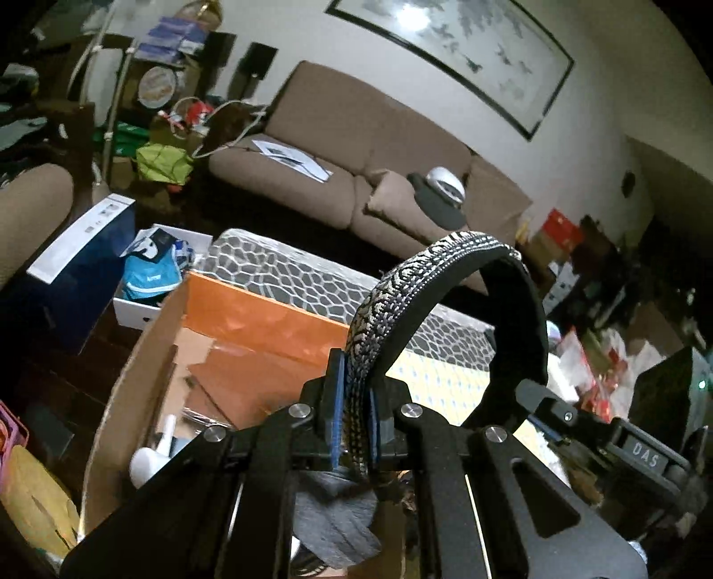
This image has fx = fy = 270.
Point x=489, y=104 is how far from point x=257, y=238? Answer in mm.
1866

Guess how far point x=354, y=309 is from the lens. Answer in mm.
529

Is point x=216, y=104 further away from the camera than the white box @ x=147, y=285? If something is missing from the image, reply "n/a".
yes

